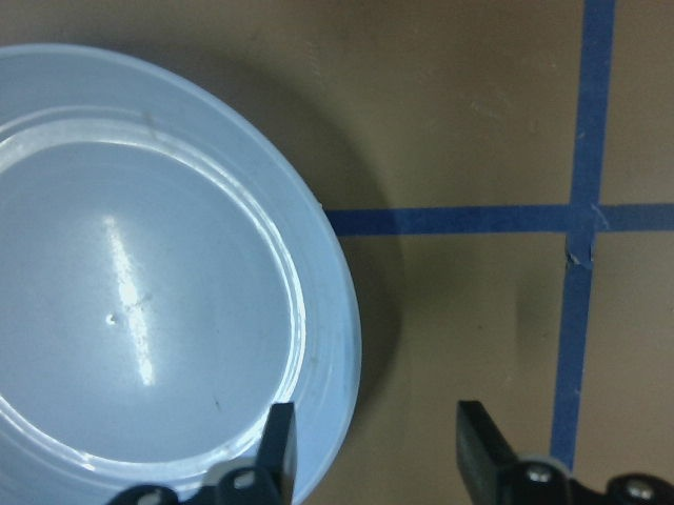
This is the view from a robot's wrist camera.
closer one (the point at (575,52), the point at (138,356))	The point at (575,52)
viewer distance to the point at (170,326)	19.3 centimetres
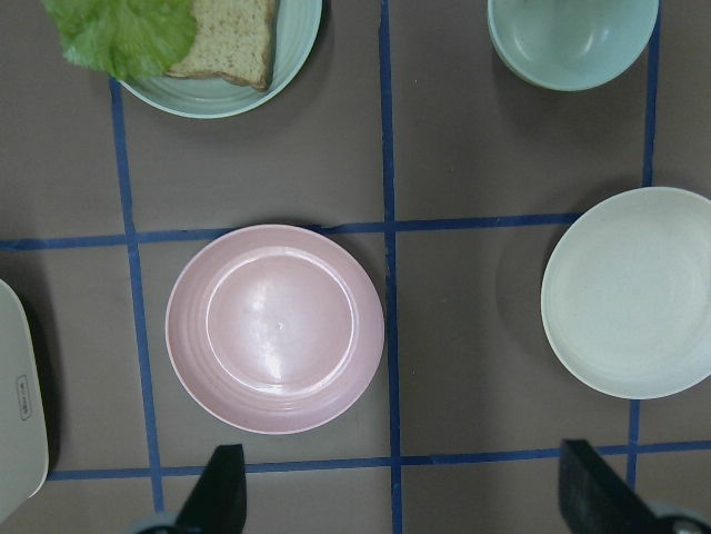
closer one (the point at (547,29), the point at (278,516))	The point at (547,29)
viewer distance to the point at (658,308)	47.3 centimetres
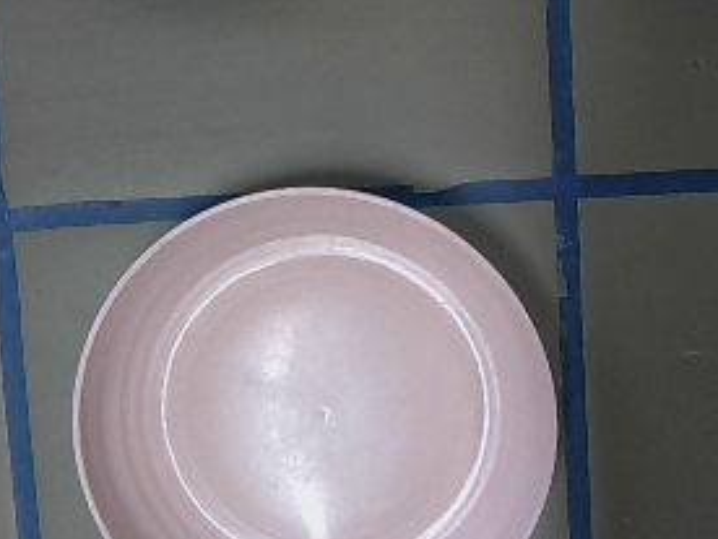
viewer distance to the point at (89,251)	52.9 centimetres
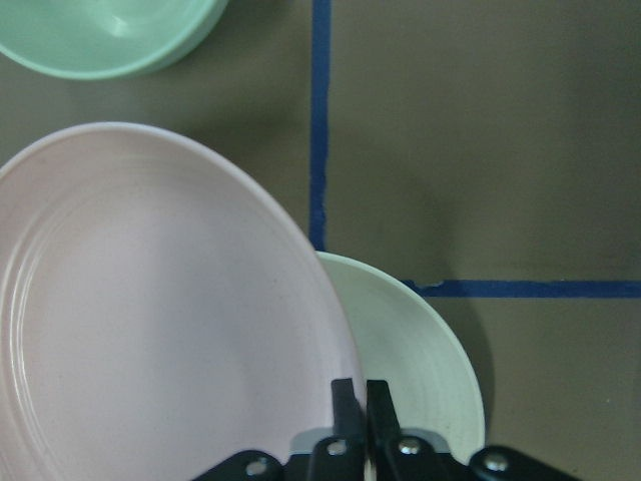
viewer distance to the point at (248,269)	16.3 centimetres
